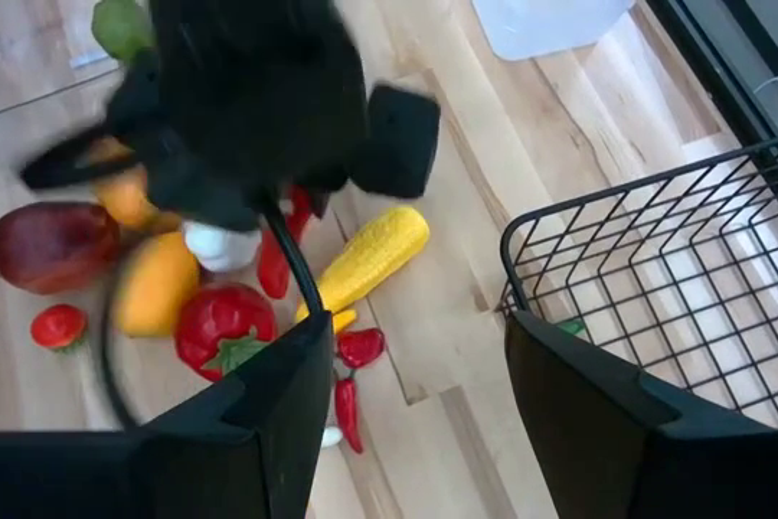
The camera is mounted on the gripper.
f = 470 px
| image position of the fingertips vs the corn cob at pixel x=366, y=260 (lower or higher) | lower |
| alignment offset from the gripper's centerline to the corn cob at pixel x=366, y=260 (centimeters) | left by 2.6, down by 6.8 |
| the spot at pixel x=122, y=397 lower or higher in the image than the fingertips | lower |
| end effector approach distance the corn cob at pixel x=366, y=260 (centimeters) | 22.4 |
